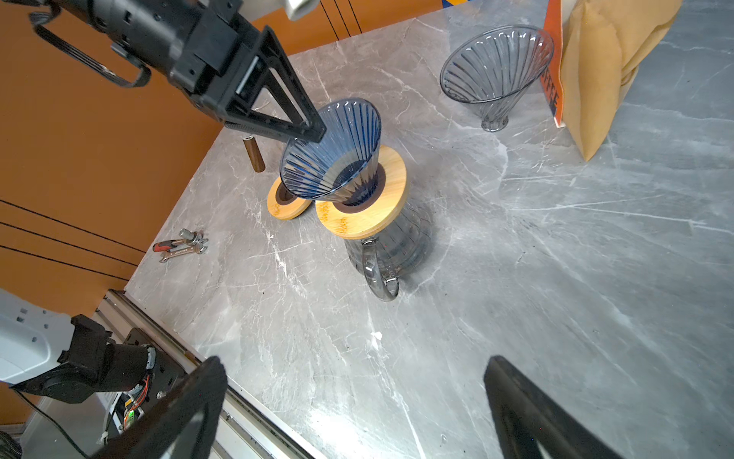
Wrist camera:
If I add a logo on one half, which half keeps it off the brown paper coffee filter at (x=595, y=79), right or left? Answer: left
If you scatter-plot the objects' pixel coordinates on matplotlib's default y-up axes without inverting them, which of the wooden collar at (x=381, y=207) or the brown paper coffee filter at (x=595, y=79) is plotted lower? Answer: the brown paper coffee filter
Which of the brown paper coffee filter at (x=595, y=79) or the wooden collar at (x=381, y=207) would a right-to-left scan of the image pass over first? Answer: the brown paper coffee filter
